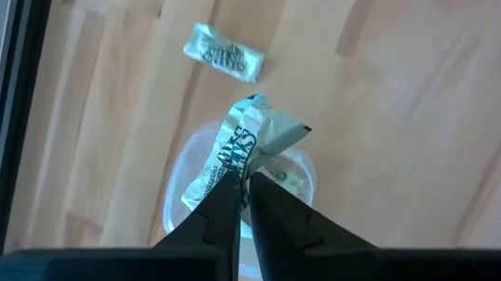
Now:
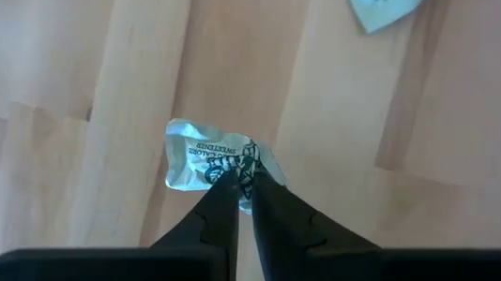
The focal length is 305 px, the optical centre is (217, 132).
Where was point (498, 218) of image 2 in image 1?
[410, 92]
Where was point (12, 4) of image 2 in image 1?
out of view
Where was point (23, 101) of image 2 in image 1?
[118, 5]
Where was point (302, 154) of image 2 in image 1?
[290, 44]
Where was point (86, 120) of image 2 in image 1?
[157, 17]
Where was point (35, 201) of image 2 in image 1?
[121, 70]
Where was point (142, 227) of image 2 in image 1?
[186, 88]
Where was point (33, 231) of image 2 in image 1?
[118, 89]
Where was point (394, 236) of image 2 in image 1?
[343, 100]
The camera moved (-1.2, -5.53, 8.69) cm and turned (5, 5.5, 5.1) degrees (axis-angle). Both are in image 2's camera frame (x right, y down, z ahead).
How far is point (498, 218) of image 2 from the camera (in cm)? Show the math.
Match in image 1: (410, 92)
Lens distortion: small
Without the rotation = (410, 92) rotated by (-5, -5.5, -5.1) degrees = (367, 106)
Parallax in x = 367 - 498 = -131 px
Pixels from centre = 367 - 217 = 150 px
Depth = (focal length * move right - pixels from centre * move ahead) / parallax = (305 * (-1.2) - 150 * 8.69) / (-131) = (-366 - 1303.5) / (-131) = -1669.5 / (-131) = 12.7 cm
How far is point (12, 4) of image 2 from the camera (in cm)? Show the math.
Match in image 1: out of view, so can't triangulate
Depth by eye ~ 14.6 cm
